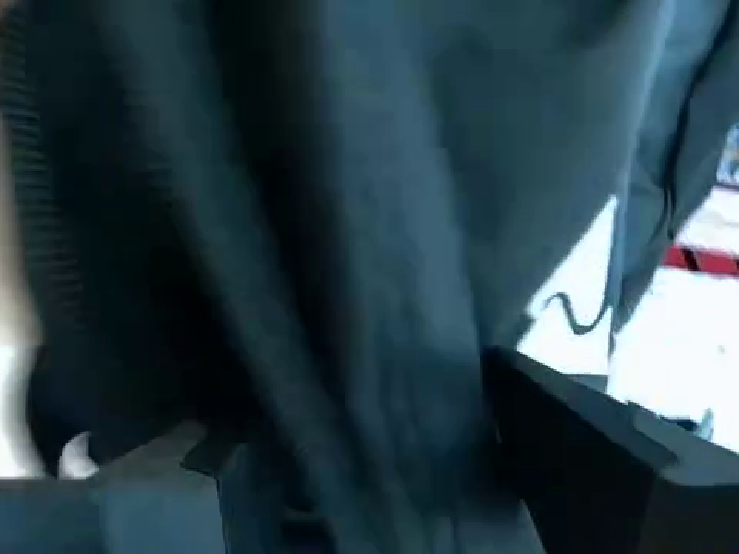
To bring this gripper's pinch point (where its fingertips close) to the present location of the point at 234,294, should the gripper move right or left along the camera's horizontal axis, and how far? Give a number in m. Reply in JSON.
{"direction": "left", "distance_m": 0.028}

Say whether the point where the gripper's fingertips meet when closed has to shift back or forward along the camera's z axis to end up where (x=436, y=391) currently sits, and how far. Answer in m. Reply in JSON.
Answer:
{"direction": "back", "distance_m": 0.021}

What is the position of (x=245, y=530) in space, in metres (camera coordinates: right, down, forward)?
(-0.017, 0.034, 0.066)

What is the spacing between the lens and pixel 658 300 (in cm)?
353.2

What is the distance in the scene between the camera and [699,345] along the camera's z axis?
3389mm

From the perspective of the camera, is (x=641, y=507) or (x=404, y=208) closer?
(x=641, y=507)

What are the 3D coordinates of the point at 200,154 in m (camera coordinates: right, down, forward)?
(-0.027, -0.019, 0.078)

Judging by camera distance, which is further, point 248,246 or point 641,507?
point 248,246

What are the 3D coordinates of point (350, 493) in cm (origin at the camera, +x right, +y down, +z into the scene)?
(-0.3, 3.8, 8.6)

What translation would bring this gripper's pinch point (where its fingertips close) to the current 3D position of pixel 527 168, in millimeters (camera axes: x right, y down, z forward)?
(28, -43, 0)

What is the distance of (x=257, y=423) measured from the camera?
0.238 feet

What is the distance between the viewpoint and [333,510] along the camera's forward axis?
8.4 centimetres

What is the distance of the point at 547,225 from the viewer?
4.46 inches

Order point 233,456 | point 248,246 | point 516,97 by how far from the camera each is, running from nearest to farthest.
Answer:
point 233,456, point 248,246, point 516,97

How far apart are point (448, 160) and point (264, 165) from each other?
3.8 cm

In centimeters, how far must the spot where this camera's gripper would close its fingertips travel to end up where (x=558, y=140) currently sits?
6.1

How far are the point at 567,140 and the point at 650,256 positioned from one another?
0.255 metres

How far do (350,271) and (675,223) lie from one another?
0.333 metres

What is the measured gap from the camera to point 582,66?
11.1 cm

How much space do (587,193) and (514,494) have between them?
2.71 inches

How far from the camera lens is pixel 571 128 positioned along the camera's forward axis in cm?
11.3

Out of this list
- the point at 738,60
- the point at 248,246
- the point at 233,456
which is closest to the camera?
the point at 233,456

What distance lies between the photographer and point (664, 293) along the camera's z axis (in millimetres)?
3512

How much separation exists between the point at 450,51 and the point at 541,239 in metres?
0.045

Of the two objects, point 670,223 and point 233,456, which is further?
point 670,223

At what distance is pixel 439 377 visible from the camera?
89mm

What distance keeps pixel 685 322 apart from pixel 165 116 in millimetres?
4009
